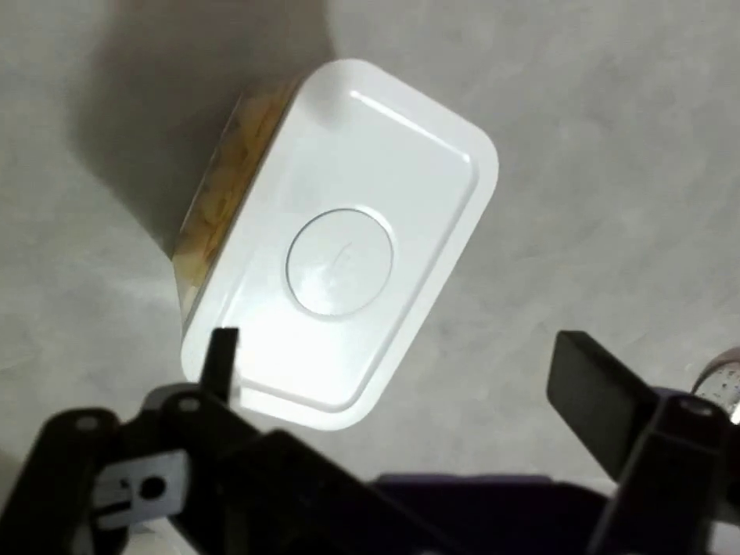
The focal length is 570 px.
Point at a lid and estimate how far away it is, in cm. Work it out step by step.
Position in the image: (371, 192)
Opposite edges: (258, 410), (419, 93)
Apparent size = √((419 - 258)² + (410 - 93)²) = 356 px
Actual size ≈ 16.2 cm
Distance from the camera = focal length · actual size / apparent size = 570 · 16.2 / 356 = 25.9 cm
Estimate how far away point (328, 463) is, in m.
0.091
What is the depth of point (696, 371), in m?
0.577
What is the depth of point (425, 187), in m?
0.257
